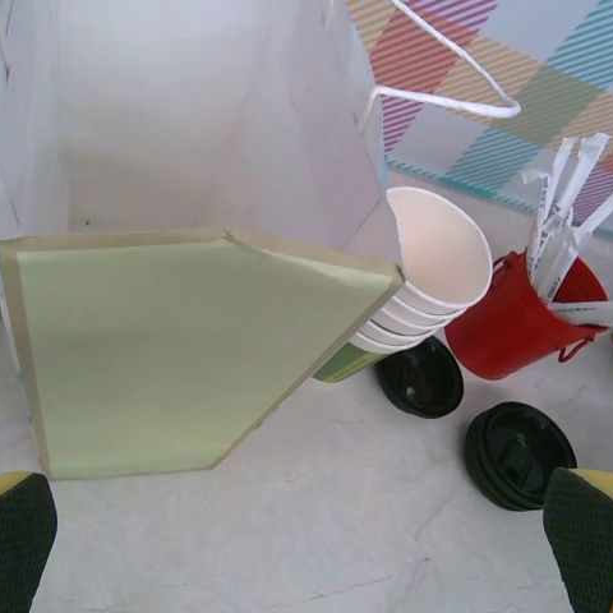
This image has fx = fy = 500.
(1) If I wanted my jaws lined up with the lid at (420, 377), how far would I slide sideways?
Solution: 4.6 inches to the right
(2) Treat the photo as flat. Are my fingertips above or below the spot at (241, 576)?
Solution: Above
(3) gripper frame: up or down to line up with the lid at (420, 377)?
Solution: Down
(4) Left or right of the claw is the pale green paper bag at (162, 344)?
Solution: Left
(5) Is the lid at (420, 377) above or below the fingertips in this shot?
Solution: Above
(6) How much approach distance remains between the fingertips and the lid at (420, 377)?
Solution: ~12.7 inches
